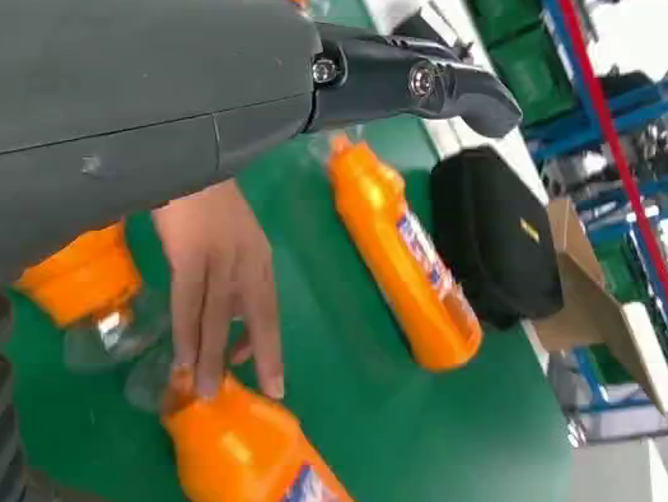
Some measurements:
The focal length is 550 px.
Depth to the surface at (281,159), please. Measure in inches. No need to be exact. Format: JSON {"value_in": 22}
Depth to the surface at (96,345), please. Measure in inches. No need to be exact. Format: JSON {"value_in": 13}
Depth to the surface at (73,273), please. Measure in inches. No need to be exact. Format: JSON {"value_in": 12}
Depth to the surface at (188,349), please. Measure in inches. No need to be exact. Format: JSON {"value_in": 13}
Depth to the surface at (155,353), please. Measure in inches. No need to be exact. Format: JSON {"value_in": 14}
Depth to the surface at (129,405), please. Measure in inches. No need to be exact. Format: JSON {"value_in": 14}
